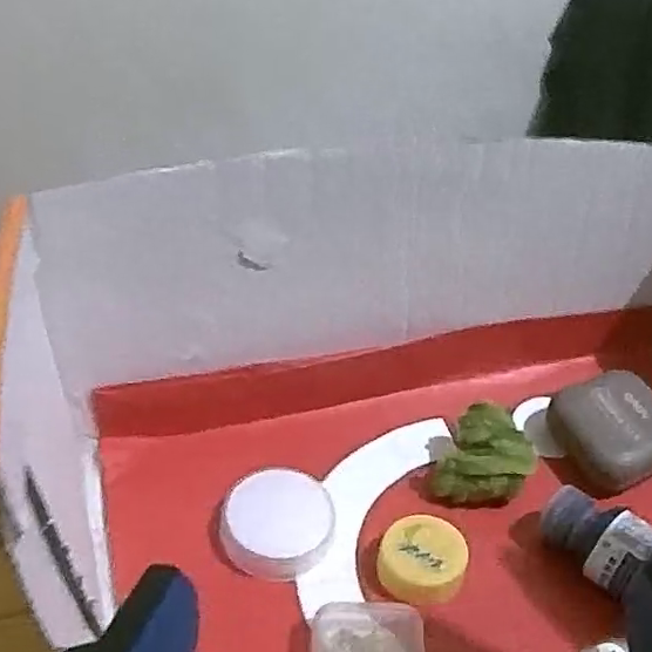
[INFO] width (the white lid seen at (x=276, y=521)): 1.5 in
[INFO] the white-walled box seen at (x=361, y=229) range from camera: 9.8 in
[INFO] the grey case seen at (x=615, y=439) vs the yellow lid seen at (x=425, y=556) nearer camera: The yellow lid
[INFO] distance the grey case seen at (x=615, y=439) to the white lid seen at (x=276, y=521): 5.2 in
